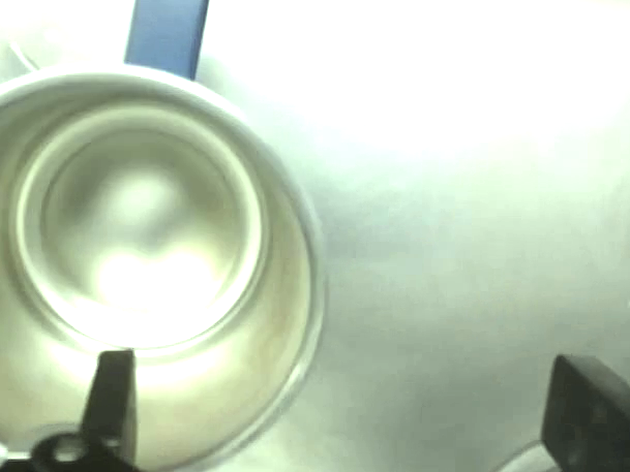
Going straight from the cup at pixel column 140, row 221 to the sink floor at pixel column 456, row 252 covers 4 inches.
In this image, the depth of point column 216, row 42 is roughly 9 inches.
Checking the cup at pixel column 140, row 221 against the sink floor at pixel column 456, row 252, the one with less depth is the cup.
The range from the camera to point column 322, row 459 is 11 inches.
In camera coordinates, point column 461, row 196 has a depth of 10 inches.
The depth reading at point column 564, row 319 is 10 inches.
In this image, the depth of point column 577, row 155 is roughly 10 inches.
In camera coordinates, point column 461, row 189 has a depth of 10 inches.
